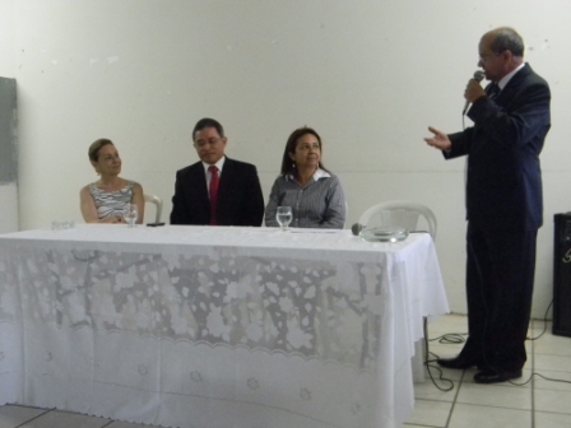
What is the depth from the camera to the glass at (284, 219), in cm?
337.0
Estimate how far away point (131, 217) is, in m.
3.701
